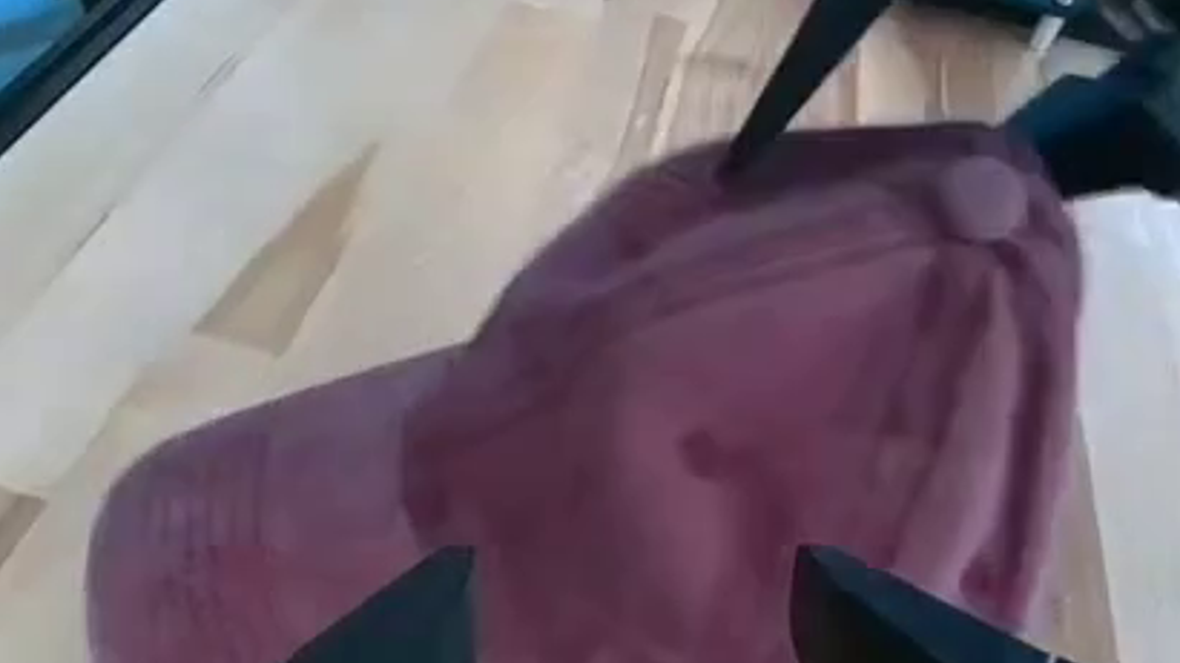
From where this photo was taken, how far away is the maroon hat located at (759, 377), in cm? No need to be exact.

18cm

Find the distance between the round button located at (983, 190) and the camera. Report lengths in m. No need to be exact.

0.17m

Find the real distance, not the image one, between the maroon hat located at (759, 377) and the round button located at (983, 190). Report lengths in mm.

54mm

